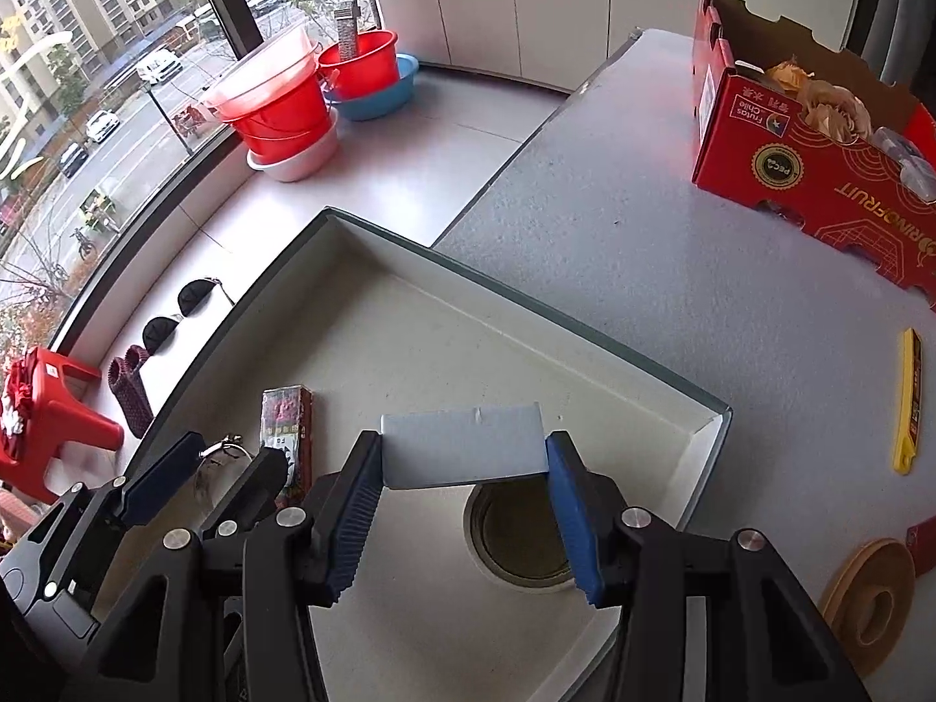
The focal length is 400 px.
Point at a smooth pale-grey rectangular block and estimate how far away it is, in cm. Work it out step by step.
Pixel: (461, 443)
Edge pixels: (460, 409), (467, 485)
Apparent size = √((467 − 460)² + (485 − 409)²) = 76 px
Actual size ≈ 2.3 cm
Depth = focal length × actual size ÷ apparent size = 400 × 2.3 ÷ 76 = 12.1 cm
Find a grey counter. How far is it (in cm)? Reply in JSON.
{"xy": [656, 258], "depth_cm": 19.3}
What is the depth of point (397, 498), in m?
0.152
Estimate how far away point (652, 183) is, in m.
0.217
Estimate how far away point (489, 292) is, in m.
0.159
